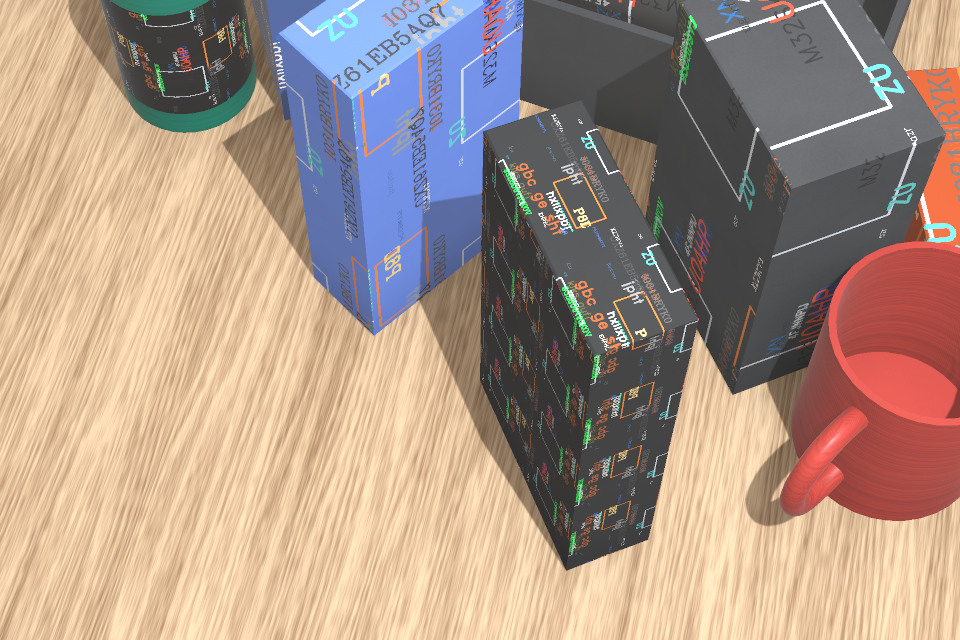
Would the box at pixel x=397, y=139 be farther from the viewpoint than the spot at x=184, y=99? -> nope
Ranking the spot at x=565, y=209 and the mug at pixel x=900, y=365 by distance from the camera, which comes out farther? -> the mug at pixel x=900, y=365
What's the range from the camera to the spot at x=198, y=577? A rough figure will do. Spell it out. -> twenty-nine inches
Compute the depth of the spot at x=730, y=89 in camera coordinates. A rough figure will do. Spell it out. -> twenty-six inches
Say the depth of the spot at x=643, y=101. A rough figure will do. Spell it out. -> thirty-two inches
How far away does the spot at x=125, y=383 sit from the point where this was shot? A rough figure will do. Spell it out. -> thirty inches
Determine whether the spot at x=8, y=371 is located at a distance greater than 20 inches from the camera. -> yep
